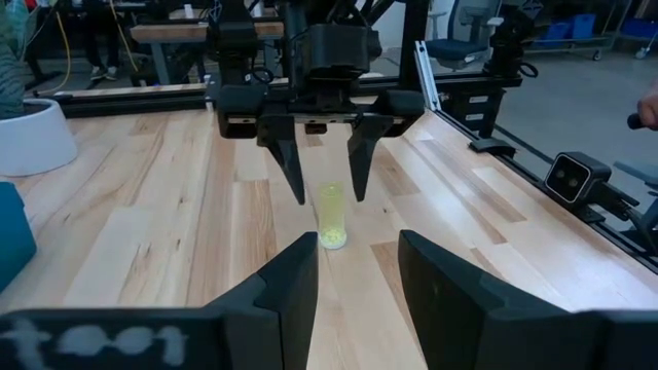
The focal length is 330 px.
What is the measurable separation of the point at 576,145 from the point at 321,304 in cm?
279.4

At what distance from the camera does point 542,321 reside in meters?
0.045

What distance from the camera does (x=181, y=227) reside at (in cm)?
34.1

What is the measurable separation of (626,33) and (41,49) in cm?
685.6

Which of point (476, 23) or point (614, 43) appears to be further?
point (614, 43)

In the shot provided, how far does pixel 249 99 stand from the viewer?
271 millimetres

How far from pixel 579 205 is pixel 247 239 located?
0.353 meters

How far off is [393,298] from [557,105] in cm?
358.2

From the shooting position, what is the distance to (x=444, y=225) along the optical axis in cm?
34.5

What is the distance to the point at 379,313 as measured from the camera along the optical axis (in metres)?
0.254

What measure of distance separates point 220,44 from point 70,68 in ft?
13.776

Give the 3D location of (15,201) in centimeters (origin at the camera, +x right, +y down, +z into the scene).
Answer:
(-27.2, 1.2, 28.5)

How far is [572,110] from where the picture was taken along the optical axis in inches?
116.80

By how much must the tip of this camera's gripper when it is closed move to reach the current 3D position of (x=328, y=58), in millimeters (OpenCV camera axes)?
(-12, -115, 136)

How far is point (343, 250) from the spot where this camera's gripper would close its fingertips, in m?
0.209

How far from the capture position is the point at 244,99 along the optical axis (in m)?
0.270

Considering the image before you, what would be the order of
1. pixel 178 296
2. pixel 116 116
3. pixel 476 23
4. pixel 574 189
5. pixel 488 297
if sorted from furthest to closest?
pixel 476 23 > pixel 116 116 > pixel 574 189 > pixel 178 296 > pixel 488 297

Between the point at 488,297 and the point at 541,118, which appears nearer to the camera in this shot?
the point at 488,297

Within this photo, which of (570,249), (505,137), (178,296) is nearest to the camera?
(178,296)

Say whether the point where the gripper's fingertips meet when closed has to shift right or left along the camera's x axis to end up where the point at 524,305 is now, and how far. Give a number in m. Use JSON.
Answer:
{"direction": "right", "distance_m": 0.025}

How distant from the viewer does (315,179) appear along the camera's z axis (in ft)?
1.390

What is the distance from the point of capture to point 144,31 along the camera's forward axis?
160.1 centimetres

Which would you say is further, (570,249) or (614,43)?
(614,43)

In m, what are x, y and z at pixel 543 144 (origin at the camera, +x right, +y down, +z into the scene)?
(1.542, -0.317, 2.404)

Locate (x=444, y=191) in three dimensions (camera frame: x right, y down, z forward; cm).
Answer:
(13.5, 0.4, 39.8)

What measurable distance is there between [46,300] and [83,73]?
14.682 ft

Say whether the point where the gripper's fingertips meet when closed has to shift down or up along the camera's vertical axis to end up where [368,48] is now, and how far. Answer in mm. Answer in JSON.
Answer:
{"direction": "up", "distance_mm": 126}
